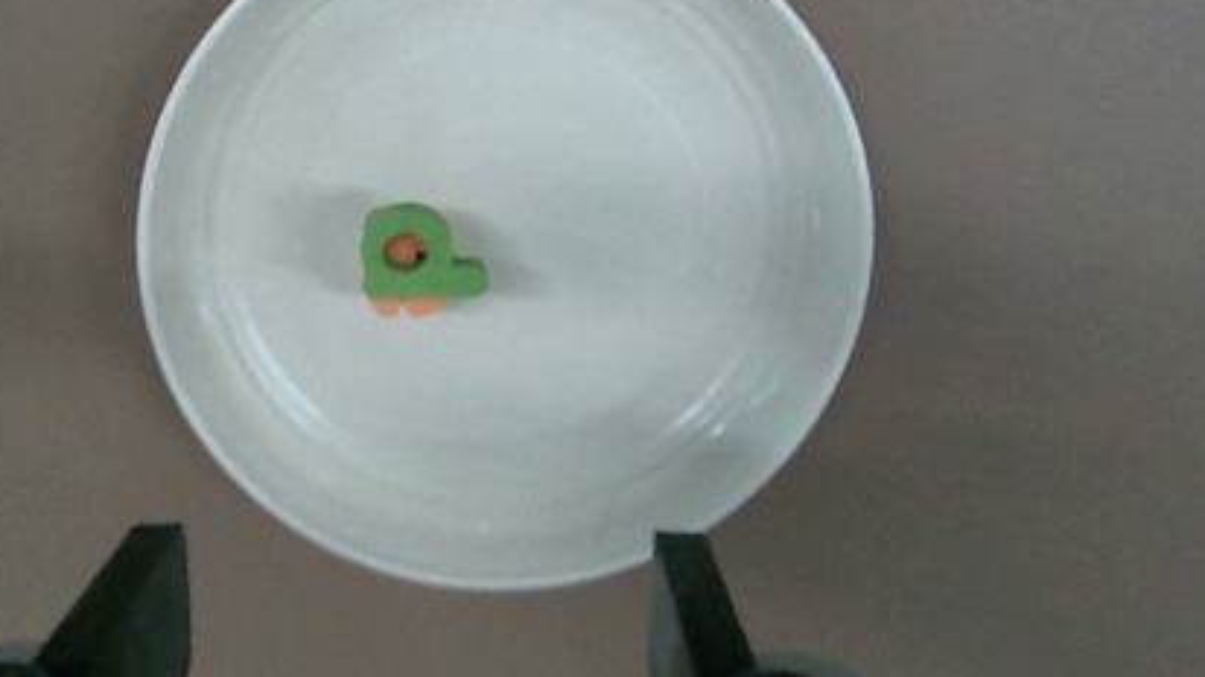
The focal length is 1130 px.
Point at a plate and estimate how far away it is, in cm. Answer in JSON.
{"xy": [541, 62], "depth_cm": 31.6}
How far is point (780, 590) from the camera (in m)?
0.359
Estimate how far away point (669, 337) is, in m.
0.336
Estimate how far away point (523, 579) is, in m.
0.328
